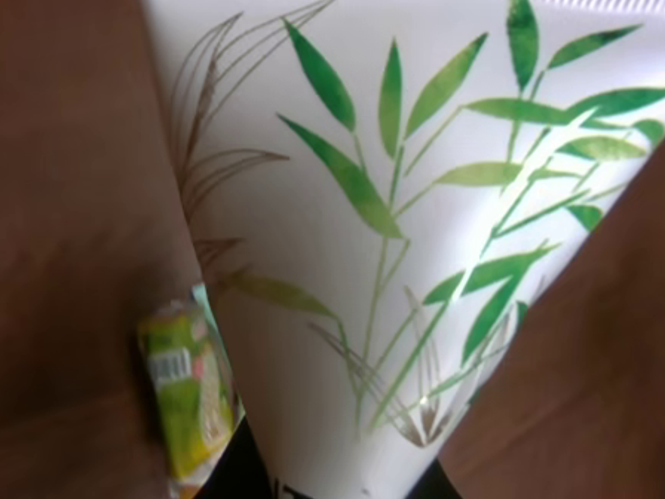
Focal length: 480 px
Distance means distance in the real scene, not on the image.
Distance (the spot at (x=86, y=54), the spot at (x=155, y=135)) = 8.6cm.
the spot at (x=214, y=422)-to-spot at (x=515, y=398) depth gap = 13.5cm.
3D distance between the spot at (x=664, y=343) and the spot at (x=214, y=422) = 51.6cm.
